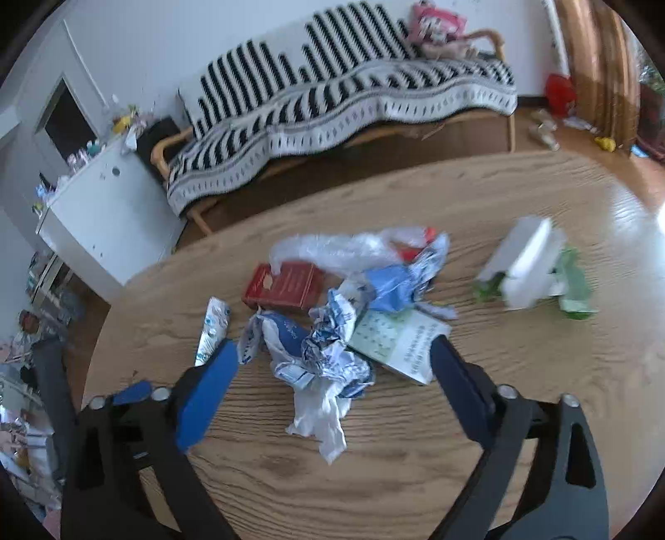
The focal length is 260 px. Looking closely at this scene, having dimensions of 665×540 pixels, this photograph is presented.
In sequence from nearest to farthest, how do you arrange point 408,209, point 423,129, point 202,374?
point 202,374, point 408,209, point 423,129

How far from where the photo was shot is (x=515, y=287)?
0.17m

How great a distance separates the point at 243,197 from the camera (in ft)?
5.05

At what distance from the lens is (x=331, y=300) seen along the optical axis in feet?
0.56

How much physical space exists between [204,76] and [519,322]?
1.75 m

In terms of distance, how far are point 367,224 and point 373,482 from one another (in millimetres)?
286

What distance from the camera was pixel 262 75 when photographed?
1.04 m

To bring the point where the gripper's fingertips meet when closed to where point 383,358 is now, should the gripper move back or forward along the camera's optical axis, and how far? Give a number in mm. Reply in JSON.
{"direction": "forward", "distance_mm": 53}

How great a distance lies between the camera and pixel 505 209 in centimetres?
25.6

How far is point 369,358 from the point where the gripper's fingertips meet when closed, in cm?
7.2

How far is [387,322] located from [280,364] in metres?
0.09

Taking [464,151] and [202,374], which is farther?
[464,151]

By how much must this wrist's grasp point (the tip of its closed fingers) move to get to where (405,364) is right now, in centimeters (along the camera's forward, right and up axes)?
(5.1, 5.3, -3.3)

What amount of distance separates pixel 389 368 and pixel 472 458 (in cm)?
10.4

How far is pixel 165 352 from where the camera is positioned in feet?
1.02

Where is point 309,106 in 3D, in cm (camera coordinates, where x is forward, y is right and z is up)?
(80.3, -9.2, 62.0)

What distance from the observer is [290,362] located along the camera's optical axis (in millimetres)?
169

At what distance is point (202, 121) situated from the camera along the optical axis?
3.858ft

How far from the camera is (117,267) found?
3.424 ft

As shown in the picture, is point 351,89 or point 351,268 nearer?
point 351,268

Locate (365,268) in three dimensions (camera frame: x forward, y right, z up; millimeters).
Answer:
(220, 27, 3)

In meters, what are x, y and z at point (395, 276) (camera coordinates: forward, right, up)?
(0.189, 0.046, -0.003)

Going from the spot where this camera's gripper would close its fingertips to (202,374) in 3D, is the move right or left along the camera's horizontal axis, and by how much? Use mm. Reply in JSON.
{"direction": "left", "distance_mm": 51}

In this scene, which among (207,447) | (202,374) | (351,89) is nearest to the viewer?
(202,374)

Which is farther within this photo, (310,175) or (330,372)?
(310,175)

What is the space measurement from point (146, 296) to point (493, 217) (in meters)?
0.62

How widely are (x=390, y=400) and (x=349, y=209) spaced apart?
25.4 centimetres
